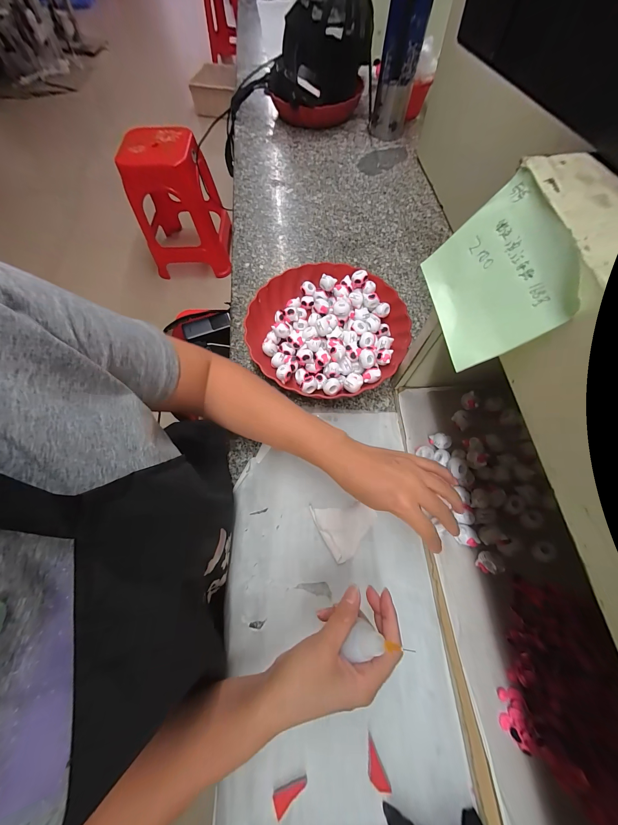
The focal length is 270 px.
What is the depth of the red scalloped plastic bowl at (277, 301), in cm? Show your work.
Opposite edges: (243, 331), (411, 331)
Real size: about 26.2 cm
Size in the image = 411 - 243 = 168 px
Distance = focal length * real size / size in the image = 270 * 26.2 / 168 = 42.1 cm
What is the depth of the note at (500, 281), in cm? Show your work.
Opposite edges: (431, 300), (570, 232)
Real size: about 9.5 cm
Size in the image = sqrt((570 - 431)^2 + (300 - 232)^2) = 155 px
Distance = focal length * real size / size in the image = 270 * 9.5 / 155 = 16.5 cm
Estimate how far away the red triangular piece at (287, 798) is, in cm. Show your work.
Opposite edges: (305, 775), (275, 816)
Real size: about 4.6 cm
Size in the image = sqrt((305 - 275)^2 + (816 - 775)^2) = 51 px
Distance = focal length * real size / size in the image = 270 * 4.6 / 51 = 24.4 cm
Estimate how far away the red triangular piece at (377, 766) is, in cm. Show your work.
Opposite edges: (368, 736), (391, 794)
Real size: about 5.8 cm
Size in the image = sqrt((391 - 368)^2 + (794 - 736)^2) = 62 px
Distance = focal length * real size / size in the image = 270 * 5.8 / 62 = 25.3 cm
